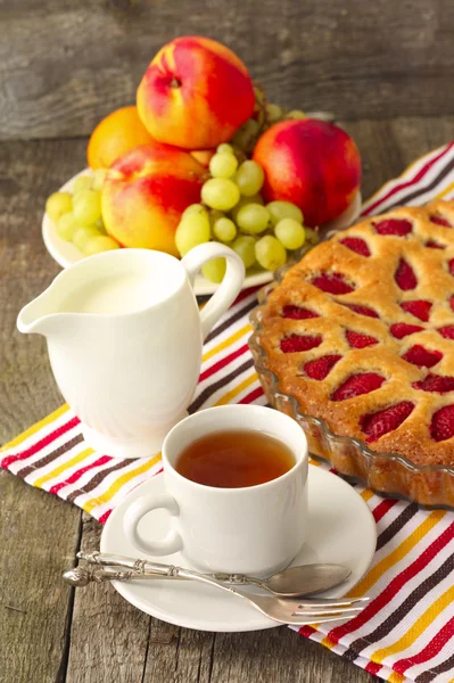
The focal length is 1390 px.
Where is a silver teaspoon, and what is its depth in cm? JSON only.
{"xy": [271, 584], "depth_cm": 66.6}
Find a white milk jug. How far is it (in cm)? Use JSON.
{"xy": [129, 340], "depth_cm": 73.0}
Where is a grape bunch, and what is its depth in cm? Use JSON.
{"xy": [241, 217], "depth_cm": 90.0}
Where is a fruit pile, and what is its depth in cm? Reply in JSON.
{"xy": [208, 166], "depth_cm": 92.8}
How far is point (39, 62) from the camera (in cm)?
114.8
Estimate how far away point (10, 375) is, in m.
0.86
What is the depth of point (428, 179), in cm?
102.5
